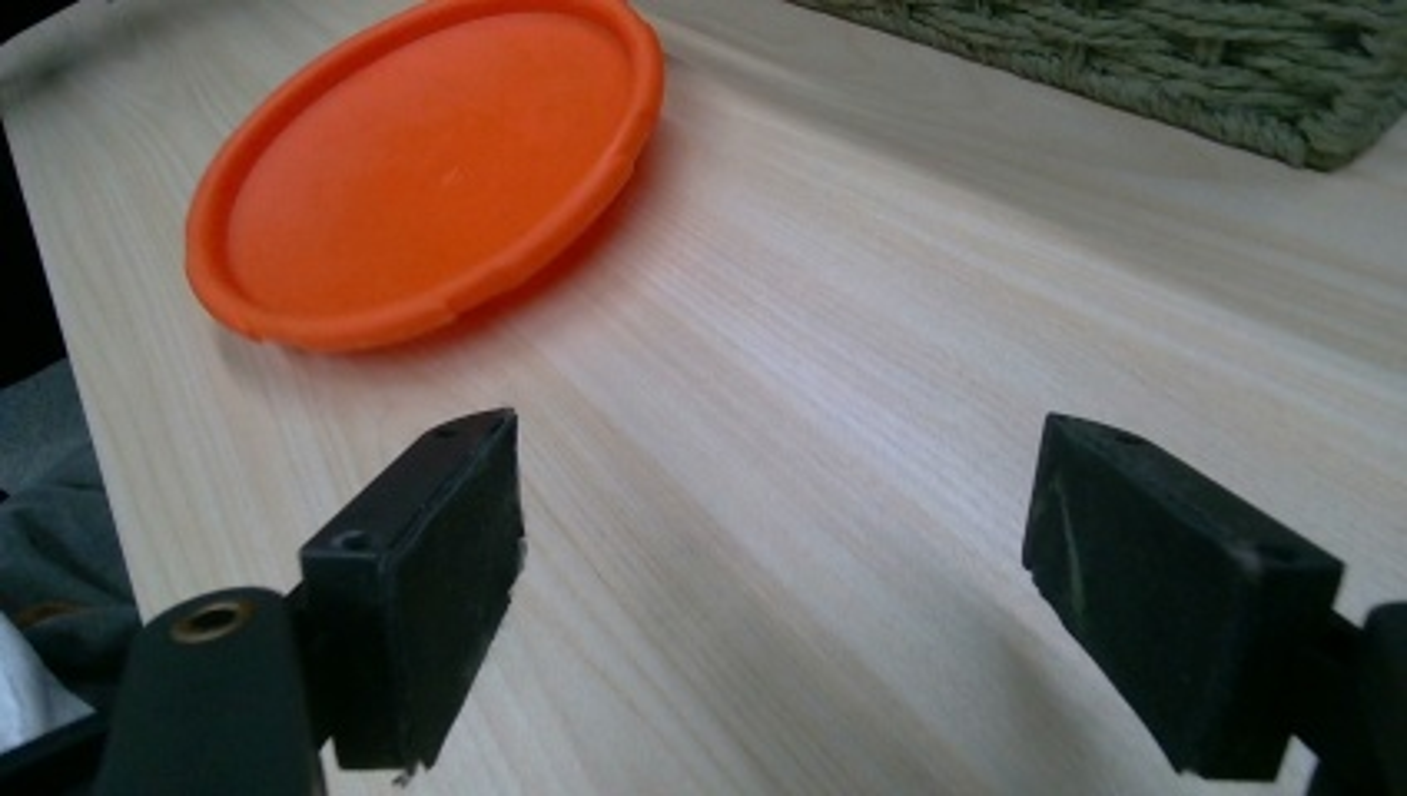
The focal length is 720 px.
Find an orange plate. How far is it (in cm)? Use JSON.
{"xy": [423, 167], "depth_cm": 22.8}
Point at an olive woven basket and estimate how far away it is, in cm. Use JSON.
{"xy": [1272, 74], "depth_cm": 14.5}
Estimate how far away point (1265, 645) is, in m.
0.062
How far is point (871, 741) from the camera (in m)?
0.114
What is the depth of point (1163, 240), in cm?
15.1
